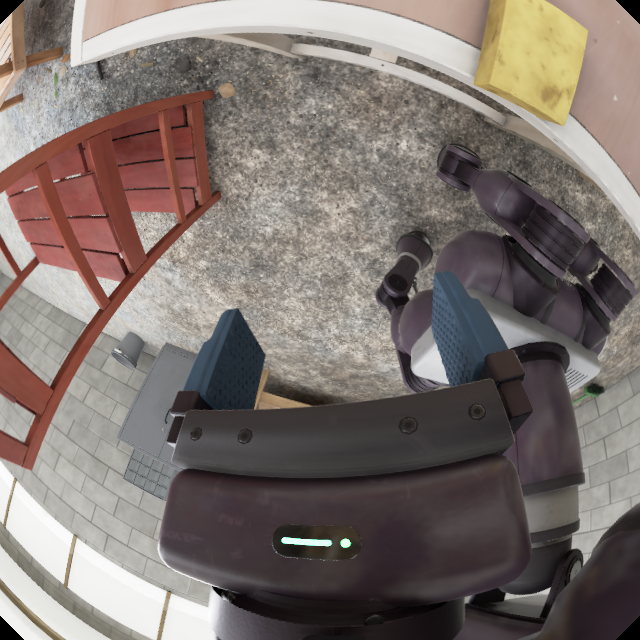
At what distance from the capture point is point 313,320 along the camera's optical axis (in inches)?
52.08

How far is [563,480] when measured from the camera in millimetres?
178

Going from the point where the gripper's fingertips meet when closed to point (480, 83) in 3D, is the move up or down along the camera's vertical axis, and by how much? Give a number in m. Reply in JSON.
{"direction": "up", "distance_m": 0.124}

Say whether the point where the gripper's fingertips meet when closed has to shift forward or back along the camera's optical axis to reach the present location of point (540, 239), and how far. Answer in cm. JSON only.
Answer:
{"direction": "forward", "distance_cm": 12.4}

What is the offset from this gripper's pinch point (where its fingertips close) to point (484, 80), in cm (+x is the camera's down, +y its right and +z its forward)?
(-12.1, 7.4, -5.7)

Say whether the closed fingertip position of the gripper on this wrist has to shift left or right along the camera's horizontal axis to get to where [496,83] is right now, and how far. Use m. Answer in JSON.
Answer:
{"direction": "right", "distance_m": 0.075}

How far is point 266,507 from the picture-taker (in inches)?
1.92

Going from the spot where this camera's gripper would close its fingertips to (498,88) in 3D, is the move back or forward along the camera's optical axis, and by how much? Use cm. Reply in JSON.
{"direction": "back", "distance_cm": 6.1}

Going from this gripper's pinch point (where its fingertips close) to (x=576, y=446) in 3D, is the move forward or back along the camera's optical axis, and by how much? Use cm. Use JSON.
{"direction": "forward", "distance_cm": 7.1}

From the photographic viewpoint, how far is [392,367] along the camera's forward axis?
150.8cm

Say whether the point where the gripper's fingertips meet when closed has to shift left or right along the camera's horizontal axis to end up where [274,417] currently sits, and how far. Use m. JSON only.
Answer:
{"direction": "left", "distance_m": 0.022}

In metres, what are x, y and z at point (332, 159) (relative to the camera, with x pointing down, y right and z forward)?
(-0.498, 0.039, 0.710)

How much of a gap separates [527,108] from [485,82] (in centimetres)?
3.4

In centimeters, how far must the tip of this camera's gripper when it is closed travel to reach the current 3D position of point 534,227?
34.0

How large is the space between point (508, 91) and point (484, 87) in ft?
0.066

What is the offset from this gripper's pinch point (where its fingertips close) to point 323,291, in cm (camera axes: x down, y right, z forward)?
(-12.6, 0.6, 102.5)

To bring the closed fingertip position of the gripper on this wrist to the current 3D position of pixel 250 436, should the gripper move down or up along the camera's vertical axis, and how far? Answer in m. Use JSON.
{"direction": "down", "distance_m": 0.032}

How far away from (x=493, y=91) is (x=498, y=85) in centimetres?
2.0

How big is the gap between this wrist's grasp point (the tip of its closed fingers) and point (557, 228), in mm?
340

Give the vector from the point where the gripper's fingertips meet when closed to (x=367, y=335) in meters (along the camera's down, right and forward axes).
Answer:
(0.080, 0.233, 1.196)
